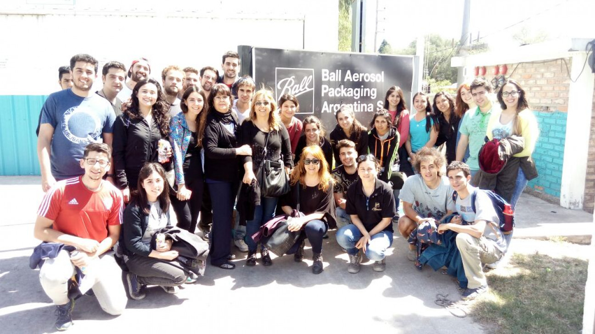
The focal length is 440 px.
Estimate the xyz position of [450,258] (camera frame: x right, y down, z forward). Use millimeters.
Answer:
(1433, 864, 4113)

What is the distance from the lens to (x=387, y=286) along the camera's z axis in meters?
4.02

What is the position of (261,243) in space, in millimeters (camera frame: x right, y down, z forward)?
(-349, 750, 4297)

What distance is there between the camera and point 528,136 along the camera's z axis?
430 centimetres

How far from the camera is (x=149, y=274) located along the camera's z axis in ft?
11.9

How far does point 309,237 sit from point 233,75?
2278 millimetres

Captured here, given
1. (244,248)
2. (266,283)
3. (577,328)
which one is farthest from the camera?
(244,248)

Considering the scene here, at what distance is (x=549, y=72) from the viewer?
23.5ft

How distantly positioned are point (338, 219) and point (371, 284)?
101 centimetres

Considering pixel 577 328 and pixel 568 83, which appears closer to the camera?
pixel 577 328

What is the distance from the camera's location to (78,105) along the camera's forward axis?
3764mm

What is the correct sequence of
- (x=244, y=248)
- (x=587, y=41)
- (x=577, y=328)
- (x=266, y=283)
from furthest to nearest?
(x=587, y=41) > (x=244, y=248) > (x=266, y=283) > (x=577, y=328)

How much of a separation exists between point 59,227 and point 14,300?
916 millimetres

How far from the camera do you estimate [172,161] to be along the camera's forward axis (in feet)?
13.3

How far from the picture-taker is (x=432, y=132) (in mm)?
5445

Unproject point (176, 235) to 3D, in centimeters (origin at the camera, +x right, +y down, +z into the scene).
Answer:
(-103, 58, 372)

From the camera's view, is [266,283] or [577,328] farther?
[266,283]

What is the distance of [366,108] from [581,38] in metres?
3.17

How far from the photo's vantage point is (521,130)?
432cm

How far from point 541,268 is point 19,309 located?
4.76 meters

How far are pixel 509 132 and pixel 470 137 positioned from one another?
0.63 meters

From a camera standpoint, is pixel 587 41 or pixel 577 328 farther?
pixel 587 41

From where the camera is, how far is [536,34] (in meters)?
47.5
